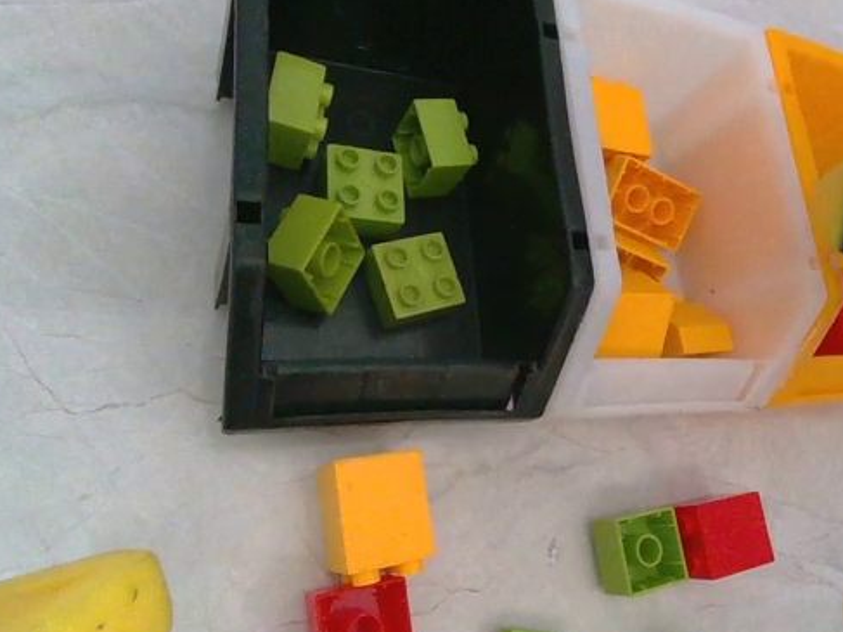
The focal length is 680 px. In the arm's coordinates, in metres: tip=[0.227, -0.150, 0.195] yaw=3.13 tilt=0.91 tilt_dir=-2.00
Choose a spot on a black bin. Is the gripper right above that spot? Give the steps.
Black bin: at (546, 170)
Where the gripper would land: (275, 581)
Gap right in the picture: about 0.069 m
Gap up in the picture: about 0.144 m
Picture right, in the arm's axes = (cos(yaw), sin(yaw)) = (cos(3.13), sin(3.13)) = (-1.000, 0.012)
Picture up, in the arm's axes = (-sin(yaw), cos(yaw)) = (-0.012, -1.000)
Move = gap right * picture right + gap up * picture up = 0.069 * (-1.000, 0.012) + 0.144 * (-0.012, -1.000) = (-0.071, -0.143) m
New position = tip + move = (0.227, -0.150) + (-0.071, -0.143) = (0.156, -0.293) m
Distance to move = sqrt((-0.071)^2 + (-0.143)^2) = 0.160 m
Lined up (within 0.02 m)? 0.160 >= 0.02, so no
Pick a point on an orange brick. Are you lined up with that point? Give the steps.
Orange brick: at (374, 511)
Where the gripper would land: (275, 581)
Gap right in the picture: about 0.025 m
Gap up in the picture: about 0.022 m
Picture right, in the arm's axes = (cos(yaw), sin(yaw)) = (cos(3.13), sin(3.13)) = (-1.000, 0.012)
Picture up, in the arm's axes = (-sin(yaw), cos(yaw)) = (-0.012, -1.000)
Move = gap right * picture right + gap up * picture up = 0.025 * (-1.000, 0.012) + 0.022 * (-0.012, -1.000) = (-0.025, -0.022) m
New position = tip + move = (0.227, -0.150) + (-0.025, -0.022) = (0.202, -0.172) m
Distance to move = sqrt((-0.025)^2 + (-0.022)^2) = 0.033 m
Lined up (within 0.02 m)? 0.033 >= 0.02, so no
